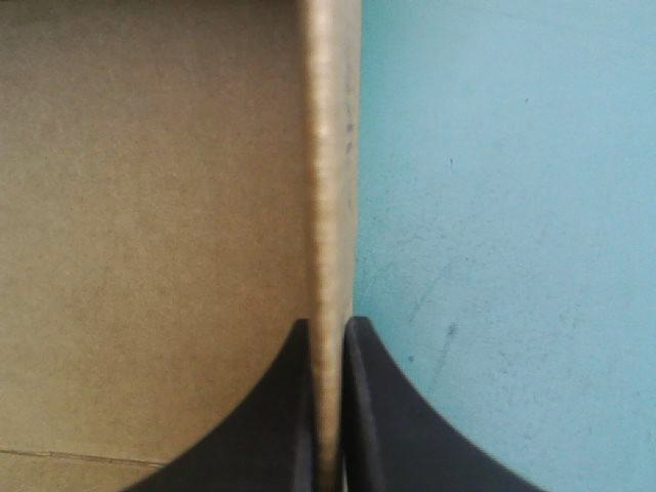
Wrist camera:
* **deeper object, point 626,323 vs point 530,78:** Point 530,78.
* **range to point 628,280:** 15 in.
* **point 611,149 rearward offset from point 230,454:** 14 in.
* **Distance (point 589,41, point 626,323):** 10 in.
* **point 589,41 depth (from camera):** 18 in.
* **measured depth of point 596,36:** 18 in.
